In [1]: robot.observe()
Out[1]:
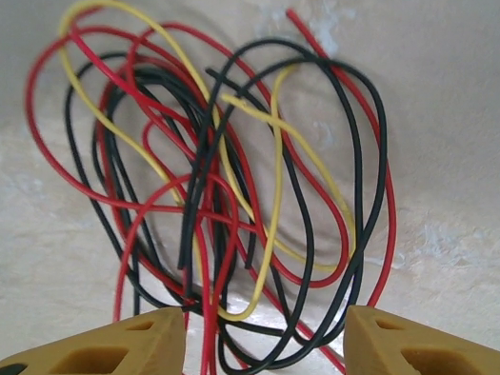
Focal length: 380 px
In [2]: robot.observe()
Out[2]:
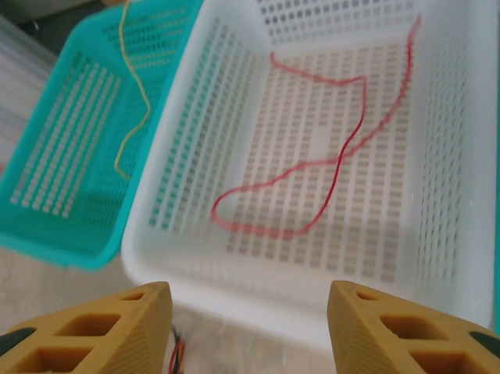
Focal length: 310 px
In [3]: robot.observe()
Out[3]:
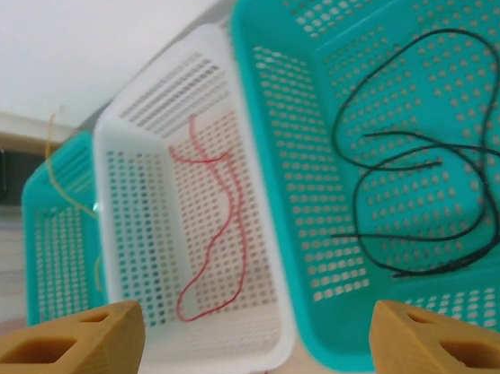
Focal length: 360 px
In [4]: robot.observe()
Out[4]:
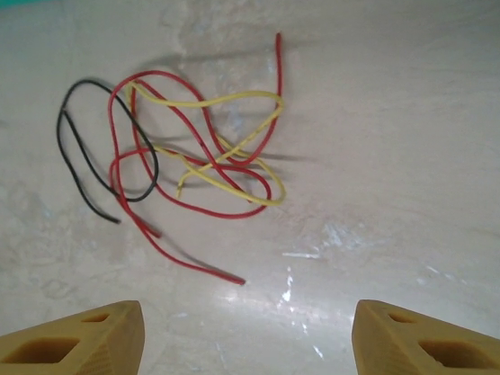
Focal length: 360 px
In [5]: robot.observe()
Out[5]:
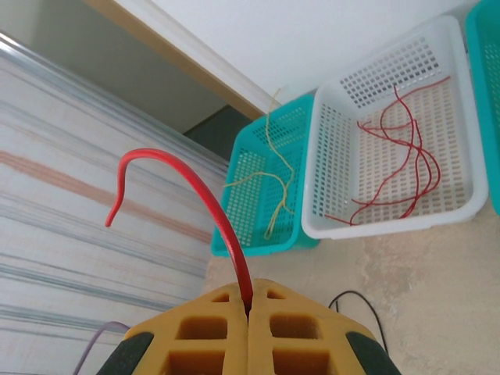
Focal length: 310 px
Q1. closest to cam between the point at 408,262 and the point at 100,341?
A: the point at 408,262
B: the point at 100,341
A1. A

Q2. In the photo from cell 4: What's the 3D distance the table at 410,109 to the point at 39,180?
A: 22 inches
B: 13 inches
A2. B

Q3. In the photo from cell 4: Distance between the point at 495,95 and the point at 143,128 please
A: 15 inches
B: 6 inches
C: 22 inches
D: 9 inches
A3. D

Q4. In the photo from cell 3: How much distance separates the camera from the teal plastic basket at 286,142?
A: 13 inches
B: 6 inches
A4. A

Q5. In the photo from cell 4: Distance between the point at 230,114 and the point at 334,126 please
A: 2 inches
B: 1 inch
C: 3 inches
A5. C

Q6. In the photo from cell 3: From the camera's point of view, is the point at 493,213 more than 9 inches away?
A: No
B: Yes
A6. B

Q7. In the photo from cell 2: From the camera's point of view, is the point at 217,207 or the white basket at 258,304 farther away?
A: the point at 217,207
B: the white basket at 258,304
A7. A

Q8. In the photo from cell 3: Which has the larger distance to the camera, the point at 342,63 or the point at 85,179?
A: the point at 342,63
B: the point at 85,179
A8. B

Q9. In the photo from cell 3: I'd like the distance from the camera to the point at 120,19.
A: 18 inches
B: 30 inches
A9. A

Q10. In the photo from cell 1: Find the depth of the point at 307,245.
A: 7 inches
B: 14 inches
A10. A

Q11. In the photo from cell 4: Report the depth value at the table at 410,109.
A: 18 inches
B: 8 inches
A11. B

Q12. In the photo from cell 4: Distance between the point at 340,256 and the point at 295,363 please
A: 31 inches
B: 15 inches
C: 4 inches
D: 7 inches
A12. C

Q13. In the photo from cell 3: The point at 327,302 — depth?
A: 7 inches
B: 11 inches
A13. B

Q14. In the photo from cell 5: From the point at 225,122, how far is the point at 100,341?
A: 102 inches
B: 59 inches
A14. A

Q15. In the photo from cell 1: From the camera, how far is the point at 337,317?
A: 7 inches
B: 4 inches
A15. A

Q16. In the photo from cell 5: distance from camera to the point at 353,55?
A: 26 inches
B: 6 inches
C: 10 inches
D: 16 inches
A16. A

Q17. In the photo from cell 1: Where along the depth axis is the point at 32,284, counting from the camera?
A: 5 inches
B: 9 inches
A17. B

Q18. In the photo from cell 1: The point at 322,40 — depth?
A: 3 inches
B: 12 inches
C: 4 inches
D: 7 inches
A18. D

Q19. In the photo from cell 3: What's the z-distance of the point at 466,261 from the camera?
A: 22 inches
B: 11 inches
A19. B

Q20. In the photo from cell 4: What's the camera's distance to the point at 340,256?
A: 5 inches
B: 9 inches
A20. B

